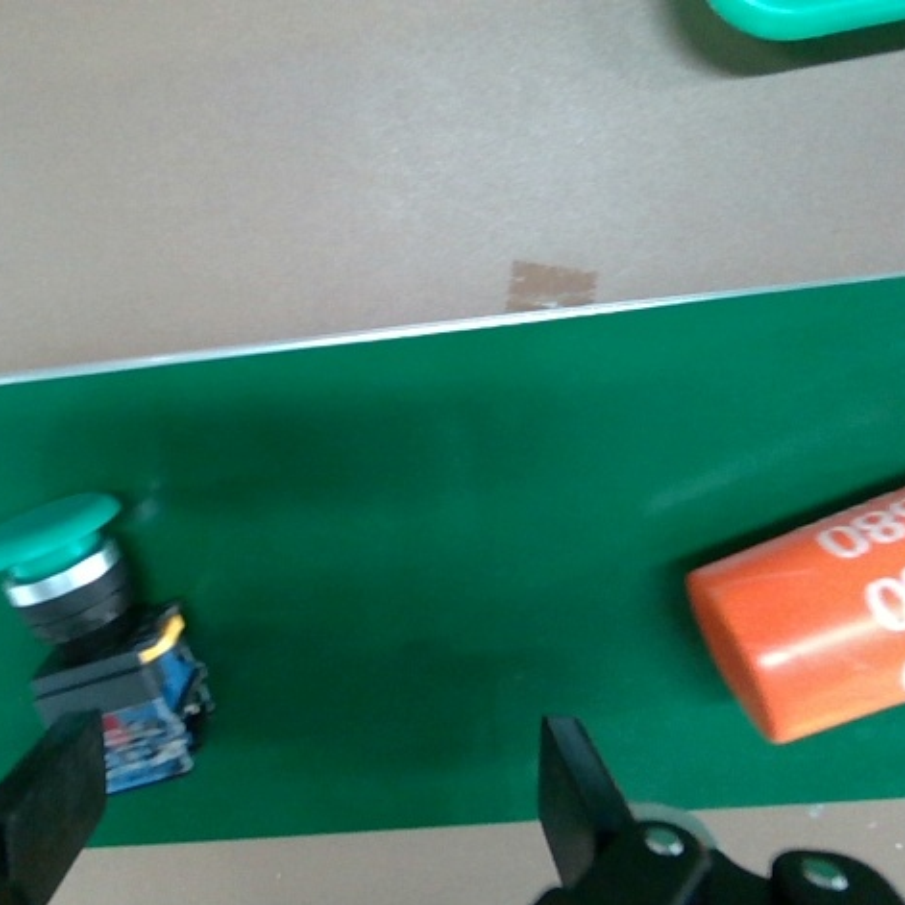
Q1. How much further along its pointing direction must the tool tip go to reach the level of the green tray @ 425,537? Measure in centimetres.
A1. Roughly 4.4 cm ahead of the tips.

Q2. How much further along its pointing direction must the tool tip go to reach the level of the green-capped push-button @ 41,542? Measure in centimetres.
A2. Roughly 3.5 cm ahead of the tips.

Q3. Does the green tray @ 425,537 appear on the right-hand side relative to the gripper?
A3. Yes.

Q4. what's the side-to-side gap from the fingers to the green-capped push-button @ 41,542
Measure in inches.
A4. That's 3.0 in left.

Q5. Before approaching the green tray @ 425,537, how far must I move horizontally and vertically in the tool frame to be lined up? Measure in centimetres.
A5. You'd move 2.4 cm right and 3.5 cm up.

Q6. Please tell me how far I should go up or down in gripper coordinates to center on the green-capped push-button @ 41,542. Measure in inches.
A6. Shift 1.4 in up.

